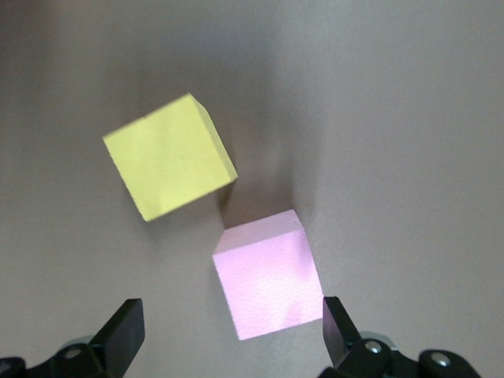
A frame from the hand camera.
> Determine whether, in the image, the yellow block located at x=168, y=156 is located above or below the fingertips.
above
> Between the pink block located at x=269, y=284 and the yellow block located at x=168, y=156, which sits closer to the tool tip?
the pink block
